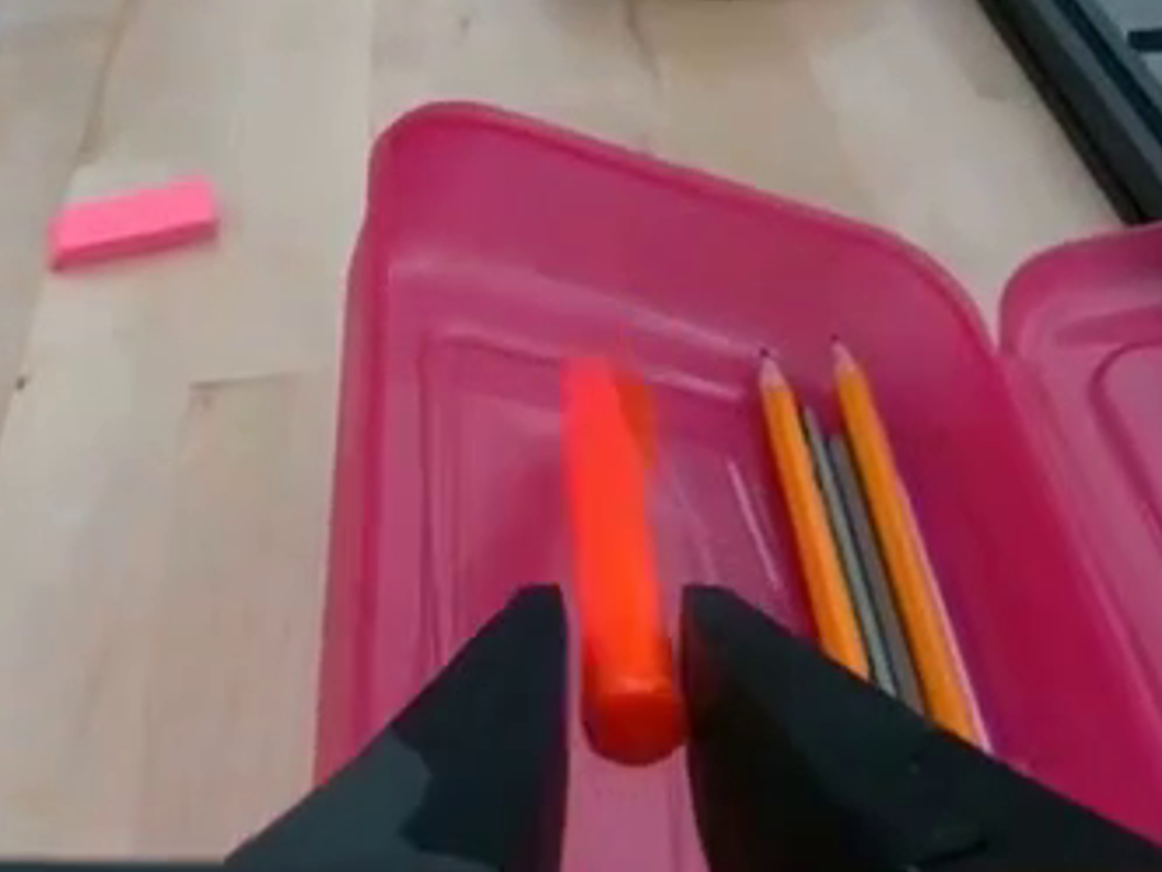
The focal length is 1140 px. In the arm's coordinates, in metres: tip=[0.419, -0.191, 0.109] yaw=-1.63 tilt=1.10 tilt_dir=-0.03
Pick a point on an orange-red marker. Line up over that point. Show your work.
Orange-red marker: at (610, 586)
Spot straight below the gripper: (617, 629)
Gap right in the picture: about 0.000 m
Gap up in the picture: about 0.006 m
Picture right, in the arm's axes = (cos(yaw), sin(yaw)) = (cos(-1.63), sin(-1.63)) = (-0.059, -0.998)
Picture up, in the arm's axes = (-sin(yaw), cos(yaw)) = (0.998, -0.059)
Move = gap right * picture right + gap up * picture up = 0.000 * (-0.059, -0.998) + 0.006 * (0.998, -0.059) = (0.006, 0.000) m
Goal = tip + move = (0.419, -0.191) + (0.006, 0.000) = (0.425, -0.191) m
Length of the move = sqrt(0.006^2 + 0.000^2) = 0.006 m
Lined up before the move (within 0.02 m)? 0.006 < 0.02, so yes
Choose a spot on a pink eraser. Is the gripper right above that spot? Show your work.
Pink eraser: at (138, 218)
Spot straight below the gripper: (617, 629)
Gap right in the picture: about -0.122 m
Gap up in the picture: about 0.207 m
Picture right, in the arm's axes = (cos(yaw), sin(yaw)) = (cos(-1.63), sin(-1.63)) = (-0.059, -0.998)
Picture up, in the arm's axes = (-sin(yaw), cos(yaw)) = (0.998, -0.059)
Move = gap right * picture right + gap up * picture up = -0.122 * (-0.059, -0.998) + 0.207 * (0.998, -0.059) = (0.214, 0.110) m
Goal = tip + move = (0.419, -0.191) + (0.214, 0.110) = (0.633, -0.081) m
Length of the move = sqrt(0.214^2 + 0.110^2) = 0.241 m
Lined up (within 0.02 m)? 0.241 >= 0.02, so no
